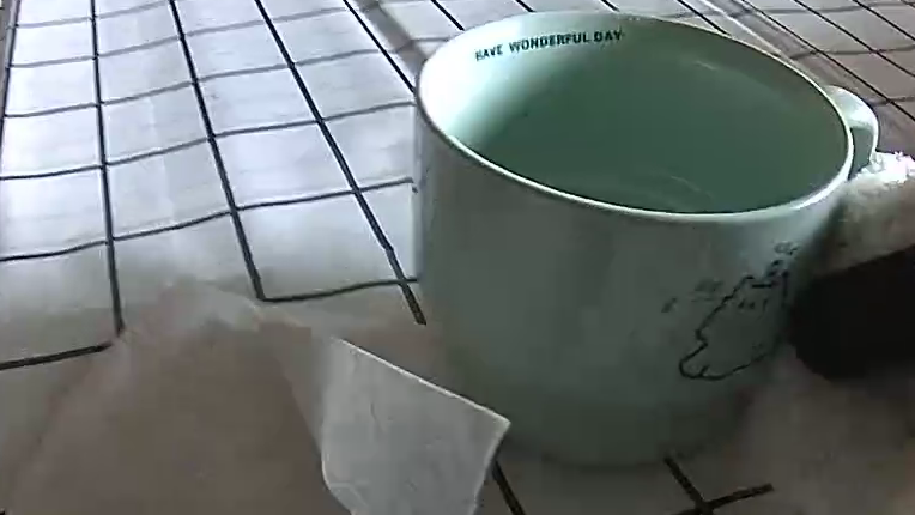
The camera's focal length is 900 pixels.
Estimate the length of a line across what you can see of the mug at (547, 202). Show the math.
Actual span ≈ 7.2 cm
Edges: (416, 141), (785, 313)
Span in pixels = √((785 − 416)² + (313 − 141)²) = 407 px
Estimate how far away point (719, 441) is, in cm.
18.6
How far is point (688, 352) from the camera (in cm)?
15.2
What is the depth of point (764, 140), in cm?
17.6
